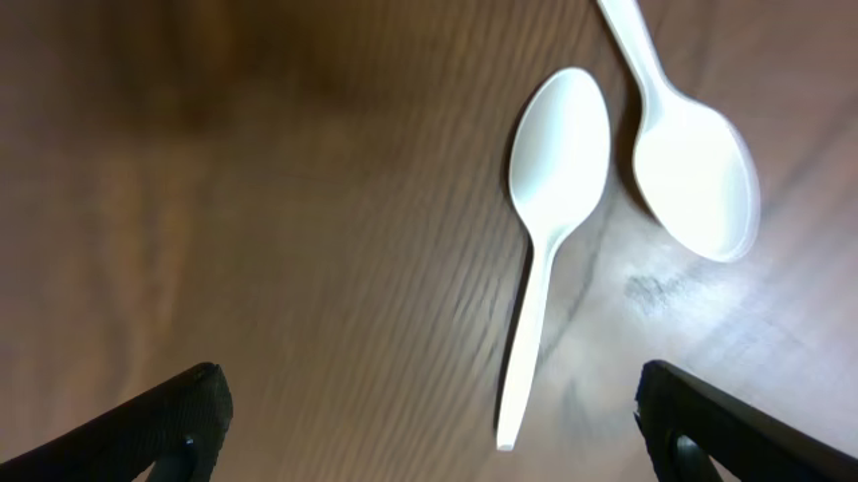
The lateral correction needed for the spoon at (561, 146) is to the right.
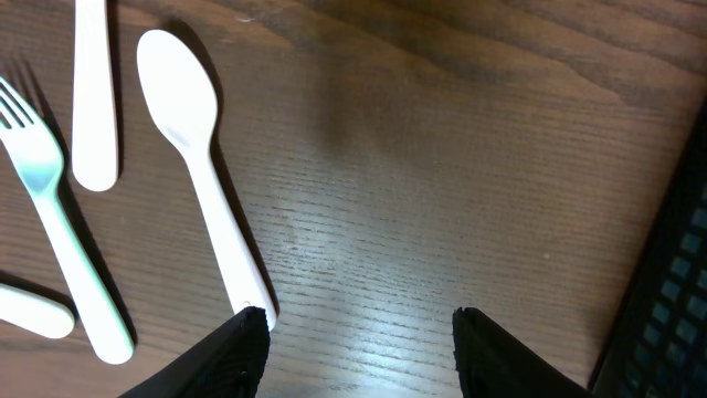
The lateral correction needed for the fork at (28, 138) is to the left.
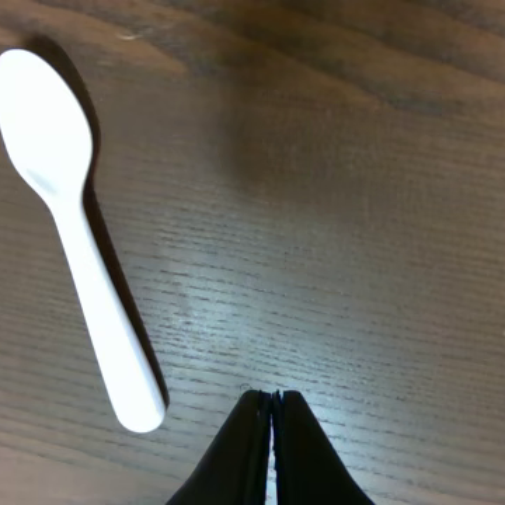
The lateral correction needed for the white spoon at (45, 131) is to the left.
